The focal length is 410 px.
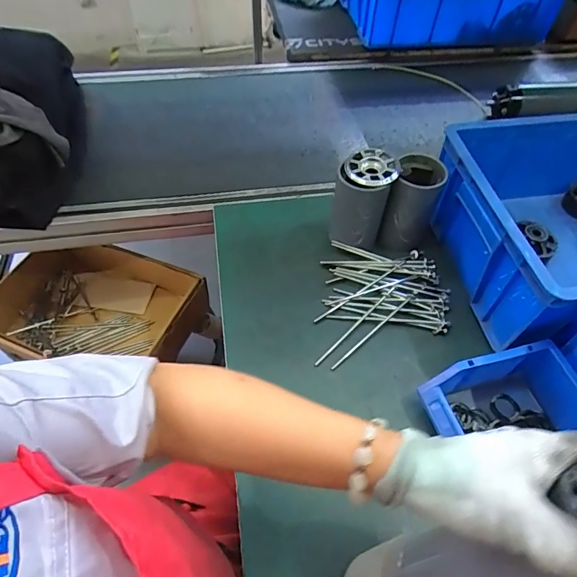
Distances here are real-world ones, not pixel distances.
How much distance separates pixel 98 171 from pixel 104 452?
78.4 centimetres

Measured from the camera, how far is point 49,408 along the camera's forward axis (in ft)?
0.78

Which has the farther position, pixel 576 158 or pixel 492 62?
pixel 492 62

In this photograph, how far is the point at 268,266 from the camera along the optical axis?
0.61 metres

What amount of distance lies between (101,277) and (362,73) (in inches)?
30.88

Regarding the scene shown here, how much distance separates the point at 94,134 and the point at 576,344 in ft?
2.96

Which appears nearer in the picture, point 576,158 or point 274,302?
point 274,302

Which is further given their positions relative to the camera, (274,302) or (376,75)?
(376,75)

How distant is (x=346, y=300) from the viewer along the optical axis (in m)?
0.57

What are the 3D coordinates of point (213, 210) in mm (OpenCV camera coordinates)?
(-126, -131, 692)

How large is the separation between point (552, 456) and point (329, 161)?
658 millimetres

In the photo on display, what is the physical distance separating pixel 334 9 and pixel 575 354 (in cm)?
124.5

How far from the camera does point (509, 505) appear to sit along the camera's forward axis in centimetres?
22.5

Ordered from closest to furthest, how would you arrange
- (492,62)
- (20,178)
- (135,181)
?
(20,178) < (135,181) < (492,62)

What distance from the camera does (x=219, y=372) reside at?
329mm

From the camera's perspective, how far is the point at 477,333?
21.64 inches

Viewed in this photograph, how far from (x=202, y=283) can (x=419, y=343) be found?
0.46 meters

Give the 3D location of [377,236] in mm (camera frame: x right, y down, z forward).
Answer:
(137, -81, 634)

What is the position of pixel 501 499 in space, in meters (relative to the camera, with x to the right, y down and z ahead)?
(0.117, 0.116, 0.227)

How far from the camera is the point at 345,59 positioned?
1056 mm

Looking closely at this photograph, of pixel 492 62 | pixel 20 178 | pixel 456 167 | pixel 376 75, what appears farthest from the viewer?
pixel 492 62

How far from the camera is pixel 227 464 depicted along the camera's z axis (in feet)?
1.00

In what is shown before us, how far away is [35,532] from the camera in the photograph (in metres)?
0.18
